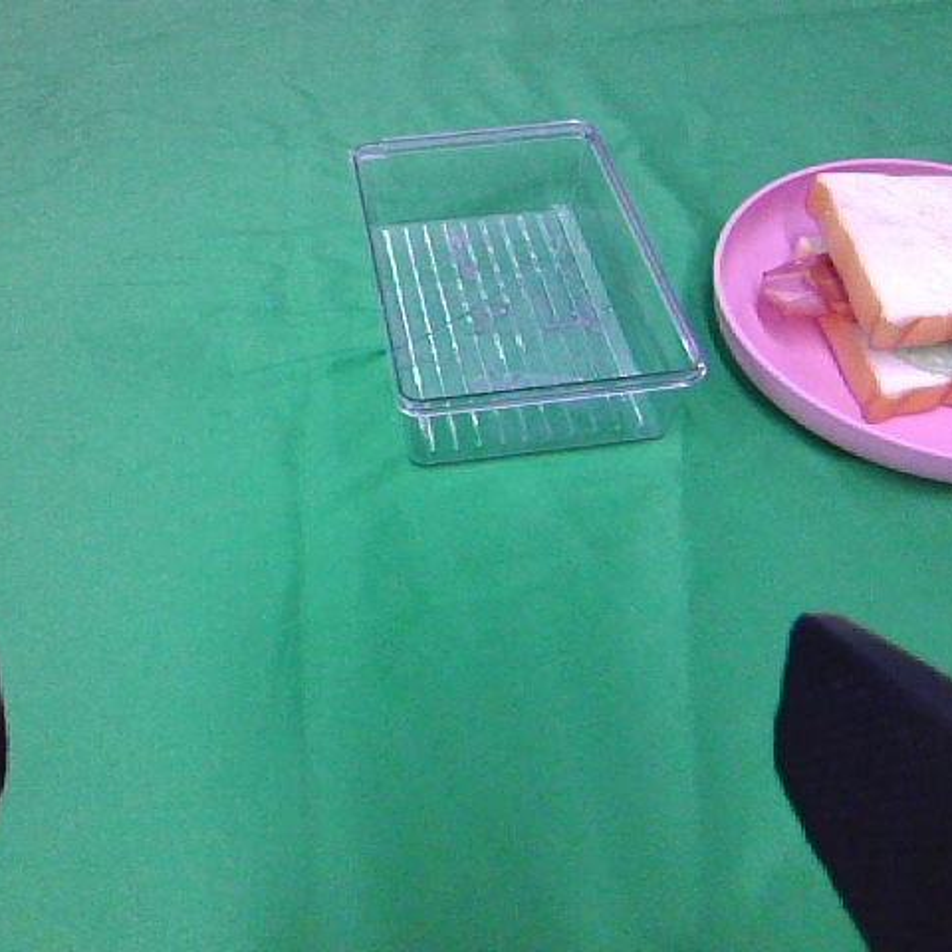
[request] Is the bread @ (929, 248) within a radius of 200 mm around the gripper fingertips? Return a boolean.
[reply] False
